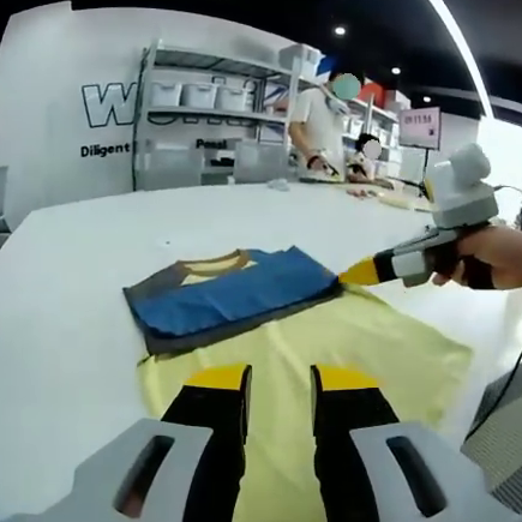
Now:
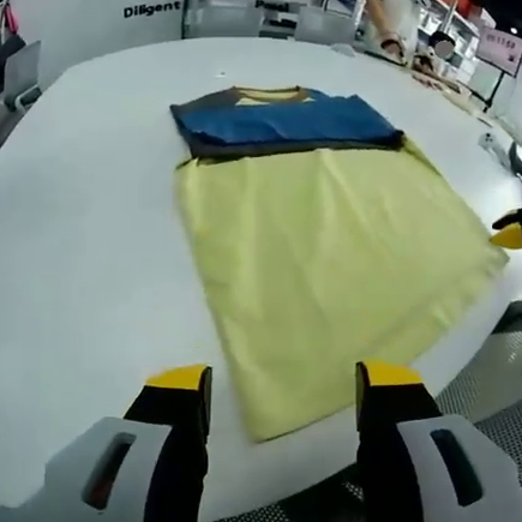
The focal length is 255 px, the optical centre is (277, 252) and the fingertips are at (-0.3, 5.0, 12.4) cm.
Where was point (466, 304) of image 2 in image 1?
[436, 419]
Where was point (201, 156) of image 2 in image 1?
[157, 353]
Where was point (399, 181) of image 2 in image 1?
[344, 330]
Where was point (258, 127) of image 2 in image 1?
[205, 311]
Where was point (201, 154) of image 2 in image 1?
[156, 350]
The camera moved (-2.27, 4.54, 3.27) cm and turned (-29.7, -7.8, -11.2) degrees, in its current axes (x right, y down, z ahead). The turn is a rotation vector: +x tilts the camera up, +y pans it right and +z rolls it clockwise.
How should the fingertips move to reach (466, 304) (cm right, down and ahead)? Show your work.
Same point in image 1: (436, 419)
Lens distortion: too large to triangulate
Depth by eye: about 19.3 cm
Right of the camera: about 18.2 cm
Down from the camera: about 5.0 cm
Offset = (right, down, depth) - fingertips = (18.2, 5.0, 19.3) - (-0.3, 5.0, 12.4) = (18.5, 0.0, 6.9) cm
Between the fingers? no
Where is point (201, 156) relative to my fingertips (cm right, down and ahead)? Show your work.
Same point in image 1: (157, 353)
Lens distortion: too large to triangulate
Depth by eye: about 23.2 cm
Right of the camera: about -7.6 cm
Down from the camera: about -9.5 cm
Offset = (right, down, depth) - fingertips = (-7.6, -9.5, 23.2) - (-0.3, 5.0, 12.4) = (-7.3, -14.5, 10.8) cm
Between the fingers? no
